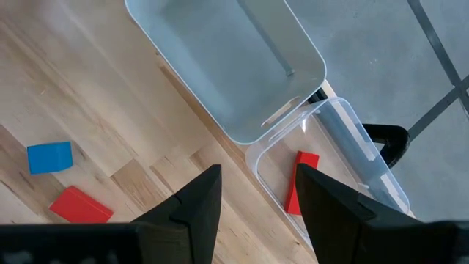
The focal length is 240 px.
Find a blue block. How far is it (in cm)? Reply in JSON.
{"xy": [49, 156], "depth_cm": 25.4}
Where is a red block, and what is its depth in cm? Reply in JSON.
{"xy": [75, 206], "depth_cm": 28.1}
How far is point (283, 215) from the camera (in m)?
0.354
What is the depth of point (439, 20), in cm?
150.5
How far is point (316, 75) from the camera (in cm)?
28.7
